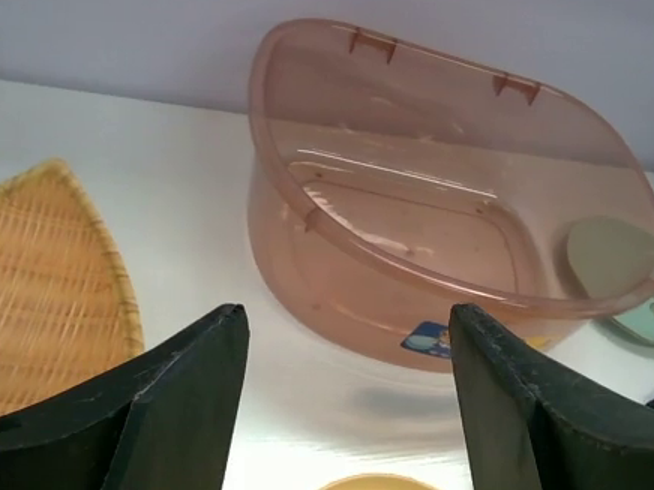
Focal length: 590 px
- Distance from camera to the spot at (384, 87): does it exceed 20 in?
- yes
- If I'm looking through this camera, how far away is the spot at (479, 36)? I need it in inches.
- 26.9 in from the camera.
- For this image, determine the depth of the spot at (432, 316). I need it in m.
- About 0.445 m.
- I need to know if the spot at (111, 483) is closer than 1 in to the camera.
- no
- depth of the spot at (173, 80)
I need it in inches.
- That's 26.1 in.
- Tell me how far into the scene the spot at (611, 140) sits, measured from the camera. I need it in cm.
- The camera is 62.9 cm from the spot at (611, 140).
